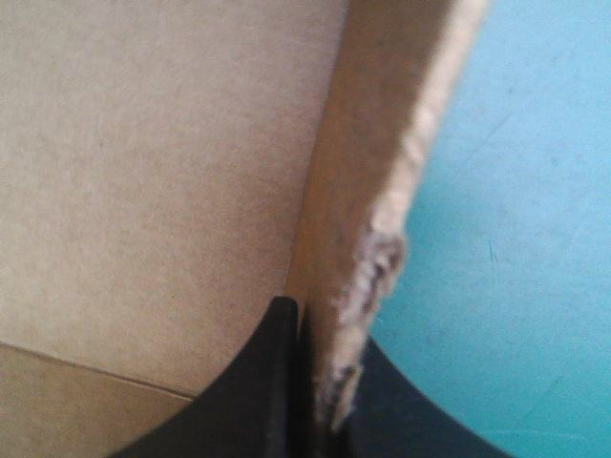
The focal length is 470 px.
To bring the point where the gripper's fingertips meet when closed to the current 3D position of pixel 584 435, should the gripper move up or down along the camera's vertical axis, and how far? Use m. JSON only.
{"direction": "down", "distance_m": 0.054}

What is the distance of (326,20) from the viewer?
15.1cm

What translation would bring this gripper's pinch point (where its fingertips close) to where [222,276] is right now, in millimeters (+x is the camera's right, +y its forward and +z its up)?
(-31, 51, 7)

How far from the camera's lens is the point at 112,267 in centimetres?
17.8

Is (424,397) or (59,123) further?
(59,123)

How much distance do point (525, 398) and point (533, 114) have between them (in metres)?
0.104

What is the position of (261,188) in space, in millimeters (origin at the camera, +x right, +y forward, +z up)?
(-15, 165, 6)

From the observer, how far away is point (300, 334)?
111mm

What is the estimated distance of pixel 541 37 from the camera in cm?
14.9

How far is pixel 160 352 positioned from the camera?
18.3cm

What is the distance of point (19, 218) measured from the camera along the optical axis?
0.582 feet

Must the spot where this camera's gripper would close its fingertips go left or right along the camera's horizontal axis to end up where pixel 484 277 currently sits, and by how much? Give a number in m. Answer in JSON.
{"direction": "right", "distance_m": 0.063}

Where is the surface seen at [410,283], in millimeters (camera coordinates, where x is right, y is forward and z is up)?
(38, 172, -28)

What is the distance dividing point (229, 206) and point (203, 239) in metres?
0.016

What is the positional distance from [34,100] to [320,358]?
140mm

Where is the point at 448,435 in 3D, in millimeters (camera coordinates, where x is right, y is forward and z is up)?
(20, 65, -31)

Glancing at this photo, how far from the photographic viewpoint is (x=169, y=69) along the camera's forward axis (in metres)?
0.159

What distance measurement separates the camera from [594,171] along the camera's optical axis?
15.6cm

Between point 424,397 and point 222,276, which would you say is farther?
point 222,276

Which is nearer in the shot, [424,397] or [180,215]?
[424,397]

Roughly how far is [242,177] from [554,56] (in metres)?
0.108

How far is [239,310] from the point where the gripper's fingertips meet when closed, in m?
0.059

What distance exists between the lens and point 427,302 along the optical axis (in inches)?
6.81

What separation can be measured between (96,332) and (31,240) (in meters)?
0.043

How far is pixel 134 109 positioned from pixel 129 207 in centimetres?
3.5
